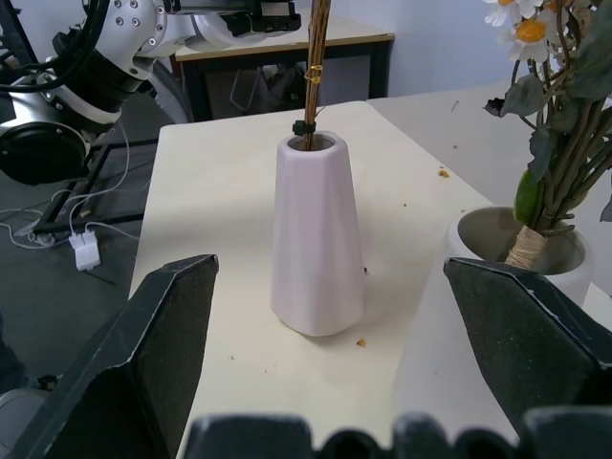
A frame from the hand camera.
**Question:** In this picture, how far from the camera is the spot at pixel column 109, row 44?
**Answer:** approx. 0.280 m

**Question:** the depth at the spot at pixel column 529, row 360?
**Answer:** approx. 0.070 m

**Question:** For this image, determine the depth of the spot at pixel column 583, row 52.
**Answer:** approx. 0.125 m

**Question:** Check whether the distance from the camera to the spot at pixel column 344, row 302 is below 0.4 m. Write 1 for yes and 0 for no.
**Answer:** 1

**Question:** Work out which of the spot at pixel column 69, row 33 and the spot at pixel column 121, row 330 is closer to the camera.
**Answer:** the spot at pixel column 121, row 330

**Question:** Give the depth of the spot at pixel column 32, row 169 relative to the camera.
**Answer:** approx. 0.313 m

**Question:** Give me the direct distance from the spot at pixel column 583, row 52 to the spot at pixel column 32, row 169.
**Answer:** approx. 0.372 m

